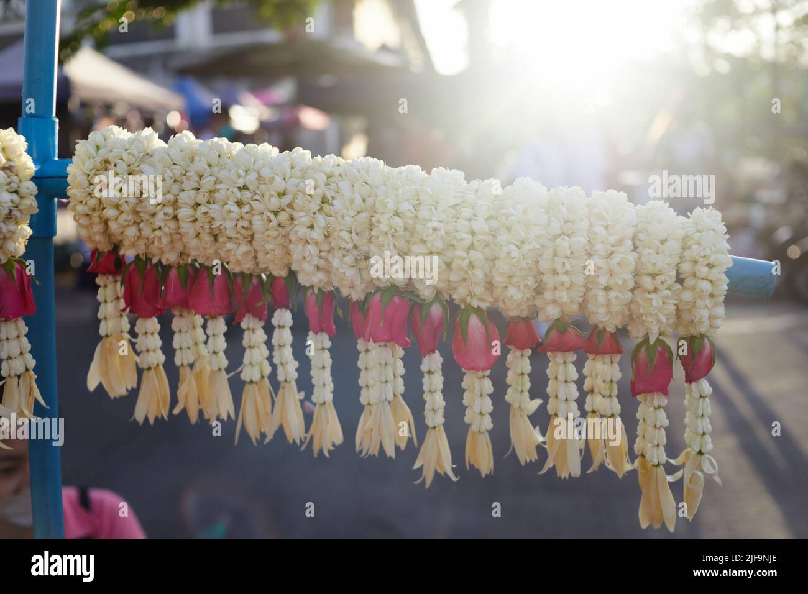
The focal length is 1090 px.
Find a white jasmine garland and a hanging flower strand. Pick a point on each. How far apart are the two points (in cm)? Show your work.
White jasmine garland: at (656, 271), depth ≈ 69.6 cm
Hanging flower strand: at (653, 353), depth ≈ 71.8 cm
Gap across the image ≈ 5.3 cm
Depth gap = 71.8 − 69.6 = 2.2 cm
Distance = √(gap across the image² + depth gap²) = √(5.3² + 2.2²) = 5.7 cm
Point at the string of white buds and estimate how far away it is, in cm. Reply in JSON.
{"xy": [654, 461], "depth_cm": 72.7}
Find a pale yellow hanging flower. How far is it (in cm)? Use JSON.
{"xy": [288, 381], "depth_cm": 79.0}
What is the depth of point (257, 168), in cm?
75.6
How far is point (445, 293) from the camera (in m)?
0.748
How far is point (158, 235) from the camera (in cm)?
77.3
